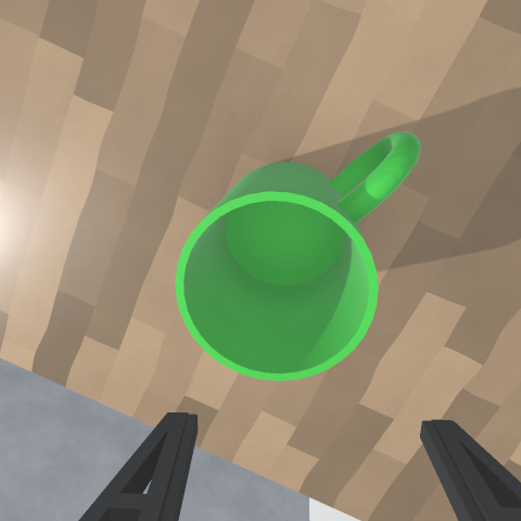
Determine whether the mug @ (289, 264) is within 24 cm of the end-effector fingertips.

yes

Operator check: pixel (359, 127) left or right of TCP?

right

Left or right of the claw is pixel (170, 326)?

left

